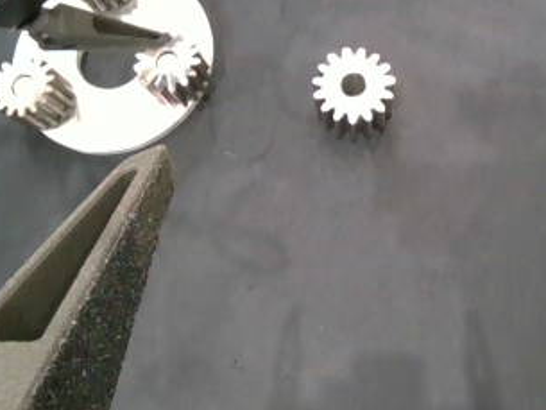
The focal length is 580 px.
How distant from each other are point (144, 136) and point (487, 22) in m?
0.240

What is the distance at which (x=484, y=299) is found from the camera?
33.4 centimetres

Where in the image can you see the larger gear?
(353, 86)

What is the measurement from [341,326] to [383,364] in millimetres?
33

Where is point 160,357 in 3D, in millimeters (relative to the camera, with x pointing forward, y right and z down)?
(363, -66, 92)

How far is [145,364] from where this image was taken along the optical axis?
0.364 metres

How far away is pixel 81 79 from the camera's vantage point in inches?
15.96

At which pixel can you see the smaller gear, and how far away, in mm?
(170, 65), 377 mm

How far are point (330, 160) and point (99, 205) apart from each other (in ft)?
0.898

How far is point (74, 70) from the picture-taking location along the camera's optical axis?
0.408 metres

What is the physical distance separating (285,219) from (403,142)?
0.294ft

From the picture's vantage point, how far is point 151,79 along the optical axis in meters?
0.375

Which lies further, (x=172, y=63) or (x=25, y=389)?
(x=172, y=63)

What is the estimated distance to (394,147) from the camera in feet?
1.196

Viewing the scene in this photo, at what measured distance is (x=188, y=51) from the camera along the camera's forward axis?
0.383 metres

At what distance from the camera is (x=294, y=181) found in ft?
1.220

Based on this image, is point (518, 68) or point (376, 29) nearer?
point (518, 68)

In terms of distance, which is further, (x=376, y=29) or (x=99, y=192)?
(x=376, y=29)

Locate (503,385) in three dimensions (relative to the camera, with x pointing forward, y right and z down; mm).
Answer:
(322, 133, 104)
